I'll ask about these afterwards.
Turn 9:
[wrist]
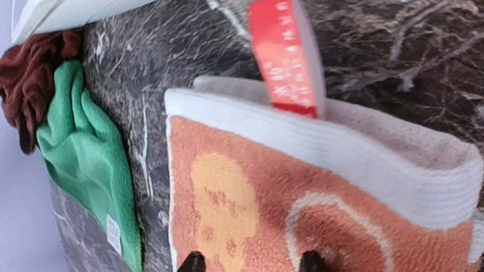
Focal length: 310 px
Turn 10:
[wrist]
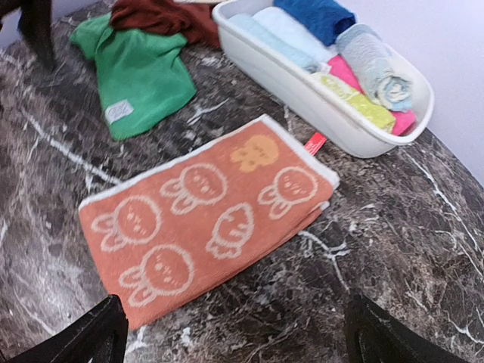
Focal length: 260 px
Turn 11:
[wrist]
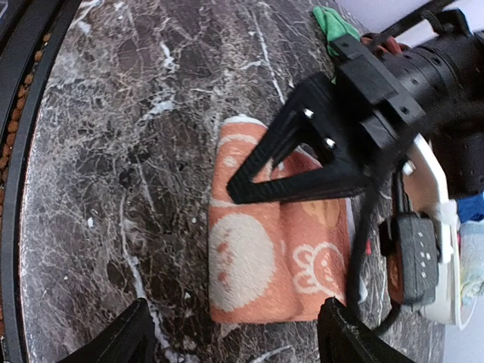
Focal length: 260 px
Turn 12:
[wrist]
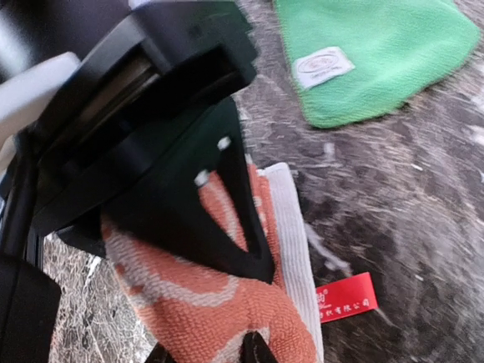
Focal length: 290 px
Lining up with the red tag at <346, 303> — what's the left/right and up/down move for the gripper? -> 5.5 centimeters to the right and 0.7 centimeters up
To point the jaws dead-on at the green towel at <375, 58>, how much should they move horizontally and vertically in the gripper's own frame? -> 9.6 centimeters to the right and 10.4 centimeters up
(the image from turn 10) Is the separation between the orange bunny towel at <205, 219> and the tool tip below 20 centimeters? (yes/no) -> Yes
